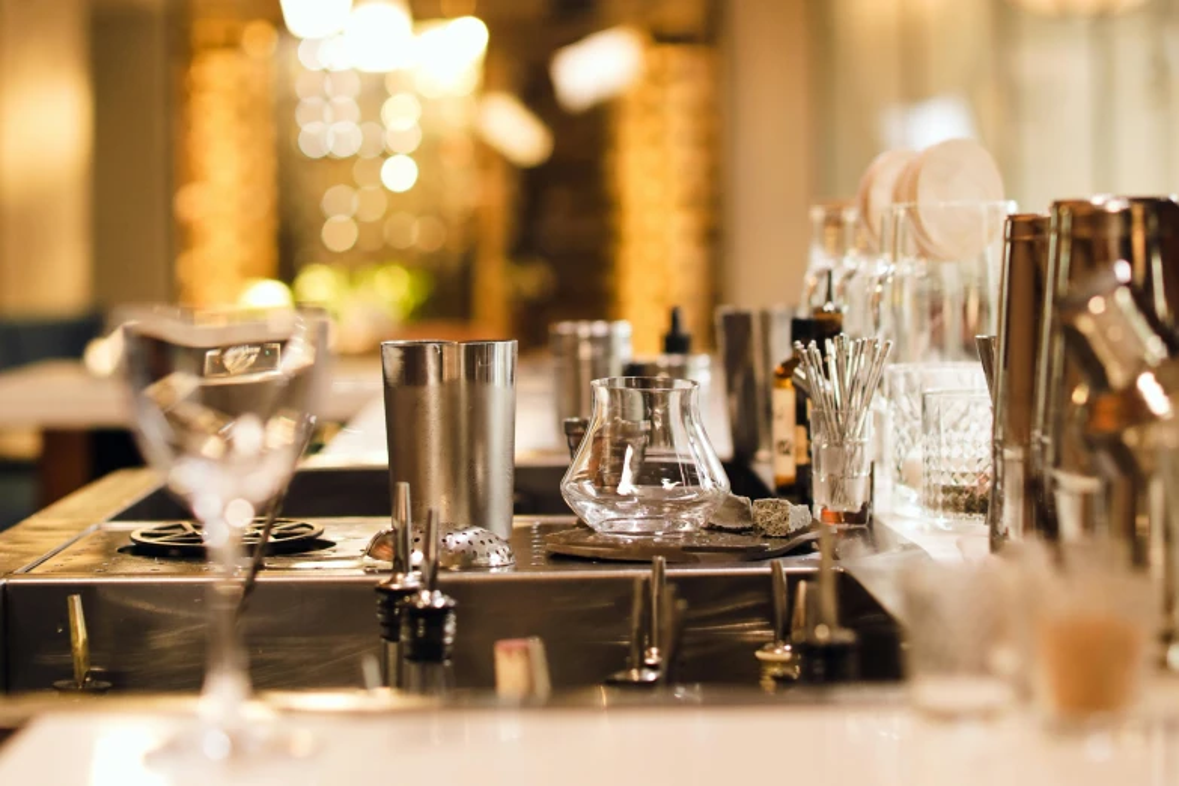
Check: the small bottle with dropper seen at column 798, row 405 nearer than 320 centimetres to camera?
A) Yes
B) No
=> A) Yes
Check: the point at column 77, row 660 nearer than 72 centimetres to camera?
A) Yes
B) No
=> B) No
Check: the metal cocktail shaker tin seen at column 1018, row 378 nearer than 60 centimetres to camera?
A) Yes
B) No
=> B) No
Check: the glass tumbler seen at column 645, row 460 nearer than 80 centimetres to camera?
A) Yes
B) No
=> B) No
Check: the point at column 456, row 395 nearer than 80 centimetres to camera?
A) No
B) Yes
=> A) No
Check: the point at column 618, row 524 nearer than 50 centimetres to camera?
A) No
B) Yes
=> A) No
